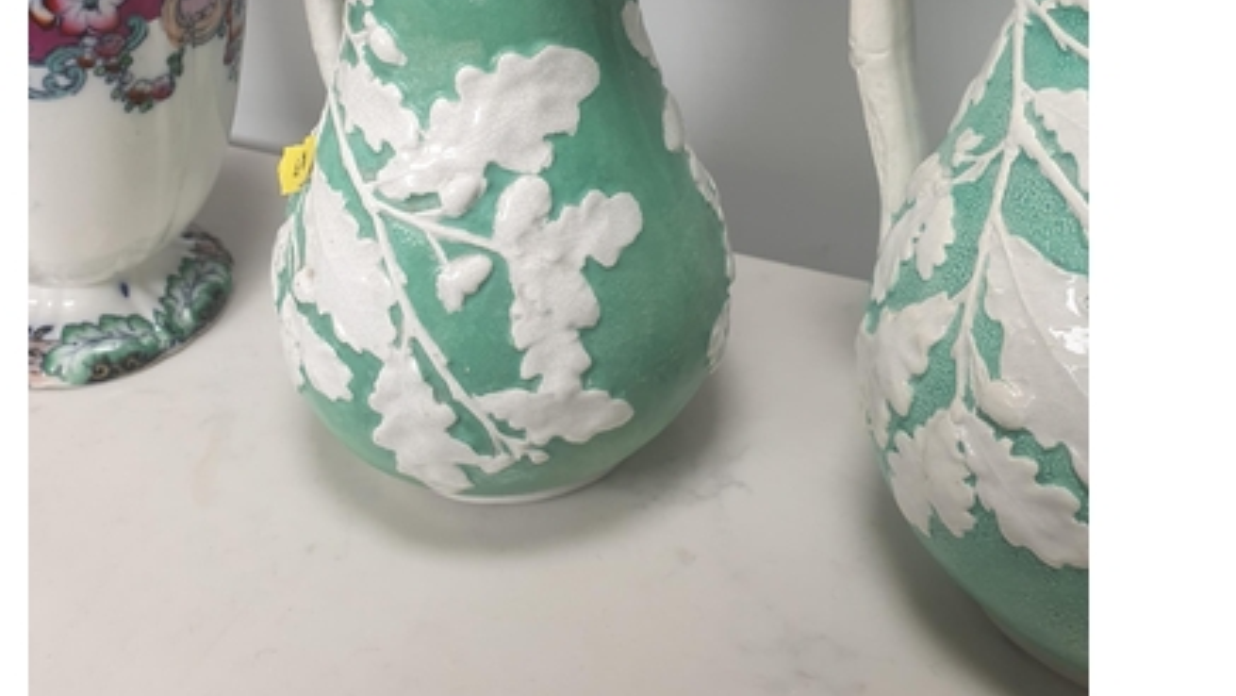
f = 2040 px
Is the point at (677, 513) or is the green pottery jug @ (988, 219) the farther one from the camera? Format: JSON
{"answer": "point at (677, 513)"}
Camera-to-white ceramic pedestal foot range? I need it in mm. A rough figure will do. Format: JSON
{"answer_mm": 615}
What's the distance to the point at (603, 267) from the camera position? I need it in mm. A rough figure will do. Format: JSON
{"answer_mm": 491}
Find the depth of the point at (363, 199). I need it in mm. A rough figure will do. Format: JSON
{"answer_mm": 497}
